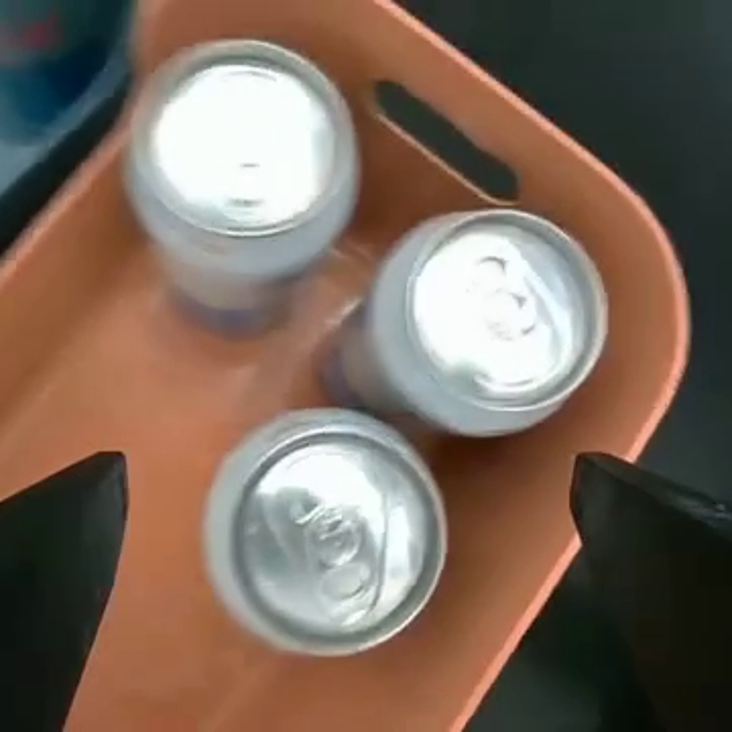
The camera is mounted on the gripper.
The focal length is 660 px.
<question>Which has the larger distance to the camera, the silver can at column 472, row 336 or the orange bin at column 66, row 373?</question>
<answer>the orange bin</answer>
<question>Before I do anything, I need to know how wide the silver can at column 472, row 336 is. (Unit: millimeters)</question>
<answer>60 millimeters</answer>
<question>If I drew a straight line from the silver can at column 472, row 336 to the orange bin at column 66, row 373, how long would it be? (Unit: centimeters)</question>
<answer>17.9 centimeters</answer>
